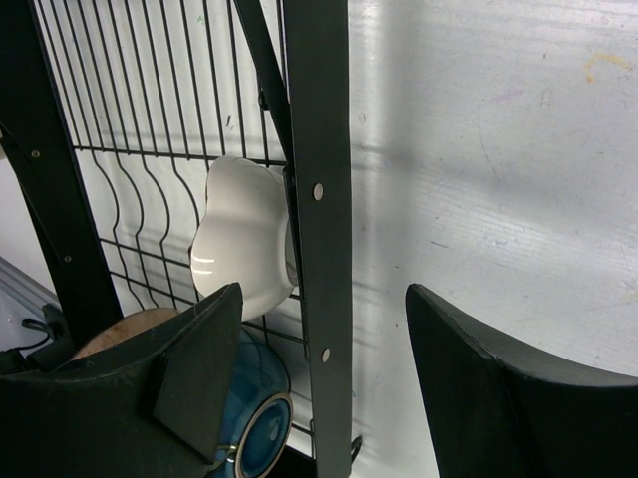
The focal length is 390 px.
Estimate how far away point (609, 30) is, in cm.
15.3
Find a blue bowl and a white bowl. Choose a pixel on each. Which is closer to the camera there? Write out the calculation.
Blue bowl: at (257, 412), depth ≈ 25.5 cm
White bowl: at (242, 244), depth ≈ 20.8 cm
Compare the depths: 20.8 < 25.5
Closer to the camera: white bowl
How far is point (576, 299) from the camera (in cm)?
19.6
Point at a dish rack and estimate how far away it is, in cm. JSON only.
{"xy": [127, 94], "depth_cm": 30.8}
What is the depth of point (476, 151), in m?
0.196
